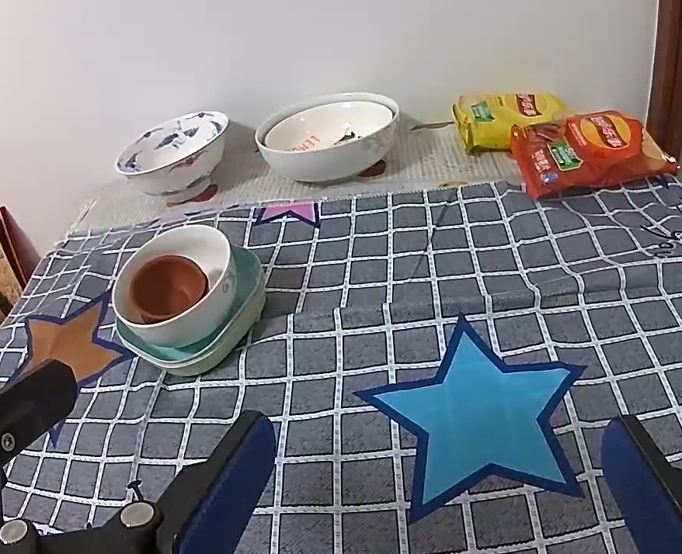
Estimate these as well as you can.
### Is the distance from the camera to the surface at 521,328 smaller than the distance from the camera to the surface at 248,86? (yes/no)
yes

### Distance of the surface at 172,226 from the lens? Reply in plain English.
Estimated at 58.1 cm.

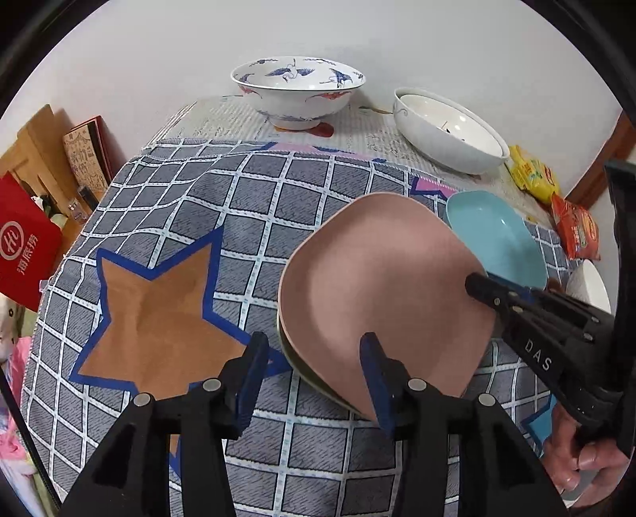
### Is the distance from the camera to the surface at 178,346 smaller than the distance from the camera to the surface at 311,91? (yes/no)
yes

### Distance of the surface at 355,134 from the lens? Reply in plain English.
Estimated at 30.2 cm.

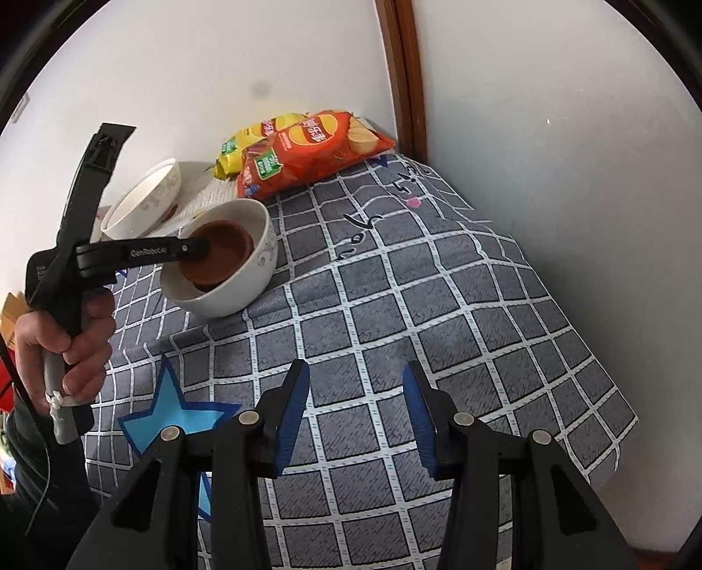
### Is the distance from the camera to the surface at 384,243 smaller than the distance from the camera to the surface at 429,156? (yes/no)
yes

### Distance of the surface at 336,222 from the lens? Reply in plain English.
Estimated at 27.4 cm.

